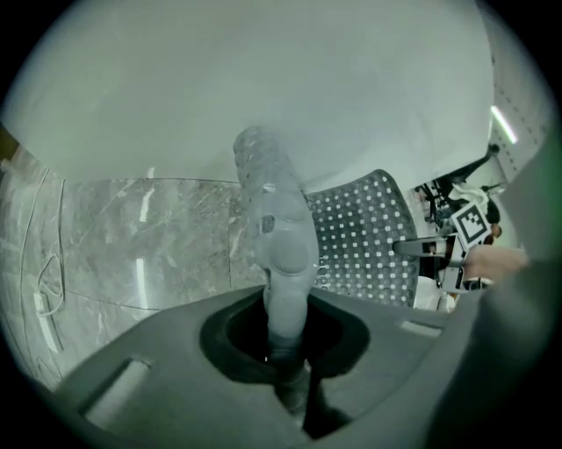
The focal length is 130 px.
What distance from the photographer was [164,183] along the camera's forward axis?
289 mm

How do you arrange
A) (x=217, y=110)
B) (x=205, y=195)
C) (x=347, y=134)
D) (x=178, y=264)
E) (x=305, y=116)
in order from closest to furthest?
(x=217, y=110)
(x=305, y=116)
(x=347, y=134)
(x=178, y=264)
(x=205, y=195)

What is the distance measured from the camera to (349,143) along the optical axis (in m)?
0.235

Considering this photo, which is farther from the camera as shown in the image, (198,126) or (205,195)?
(205,195)

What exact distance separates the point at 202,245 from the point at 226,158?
0.702 feet

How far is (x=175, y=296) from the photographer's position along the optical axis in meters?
0.245

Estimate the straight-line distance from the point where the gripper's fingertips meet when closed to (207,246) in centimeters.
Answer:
26.6

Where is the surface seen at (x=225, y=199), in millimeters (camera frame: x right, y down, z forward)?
(-148, -58, 341)

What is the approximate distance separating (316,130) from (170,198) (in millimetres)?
378

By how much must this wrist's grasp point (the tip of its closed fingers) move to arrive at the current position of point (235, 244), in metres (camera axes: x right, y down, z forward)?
(-0.120, 0.006, 0.215)

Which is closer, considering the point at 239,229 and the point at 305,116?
the point at 305,116

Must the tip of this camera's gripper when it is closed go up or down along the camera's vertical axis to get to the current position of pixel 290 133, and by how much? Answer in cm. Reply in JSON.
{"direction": "up", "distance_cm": 21.3}

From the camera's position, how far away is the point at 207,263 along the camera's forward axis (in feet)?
0.957

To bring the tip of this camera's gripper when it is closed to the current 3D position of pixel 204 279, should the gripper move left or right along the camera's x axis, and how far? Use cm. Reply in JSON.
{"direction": "left", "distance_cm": 19.1}

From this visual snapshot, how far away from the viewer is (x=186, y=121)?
0.518ft

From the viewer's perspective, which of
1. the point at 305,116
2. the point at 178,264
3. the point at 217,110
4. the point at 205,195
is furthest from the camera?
the point at 205,195

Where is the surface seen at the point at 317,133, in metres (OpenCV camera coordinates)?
(0.070, -0.162, 0.215)

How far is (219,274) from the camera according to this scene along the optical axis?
0.295 m

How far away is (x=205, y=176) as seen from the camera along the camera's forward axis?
1.047ft

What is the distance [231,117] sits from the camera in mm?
170

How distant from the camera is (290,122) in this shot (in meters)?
0.192

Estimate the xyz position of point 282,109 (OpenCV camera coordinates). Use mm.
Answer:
(4, -170, 166)

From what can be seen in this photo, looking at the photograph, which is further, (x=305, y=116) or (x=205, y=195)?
(x=205, y=195)

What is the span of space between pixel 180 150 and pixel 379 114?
38.1cm

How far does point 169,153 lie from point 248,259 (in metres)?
0.309

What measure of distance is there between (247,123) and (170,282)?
15.00 inches

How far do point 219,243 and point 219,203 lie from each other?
10.4cm
